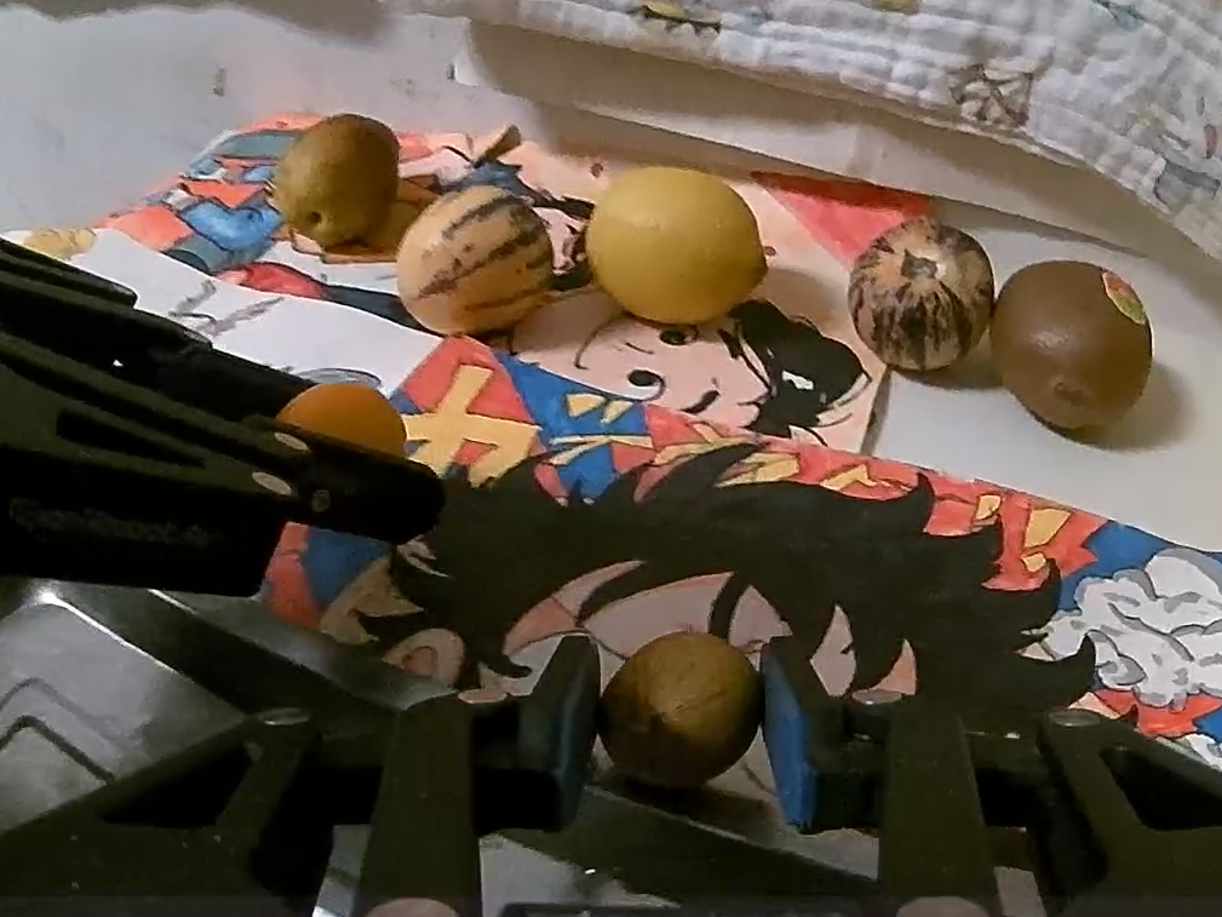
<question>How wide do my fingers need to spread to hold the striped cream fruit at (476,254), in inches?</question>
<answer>Something like 2.0 in.</answer>
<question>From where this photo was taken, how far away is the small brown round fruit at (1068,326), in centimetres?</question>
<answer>Looks like 26.4 cm.</answer>
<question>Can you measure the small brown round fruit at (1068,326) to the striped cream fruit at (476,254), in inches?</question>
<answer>Around 7.4 in, point to point.</answer>
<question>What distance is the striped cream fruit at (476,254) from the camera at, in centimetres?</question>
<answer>27.7 cm, roughly.</answer>
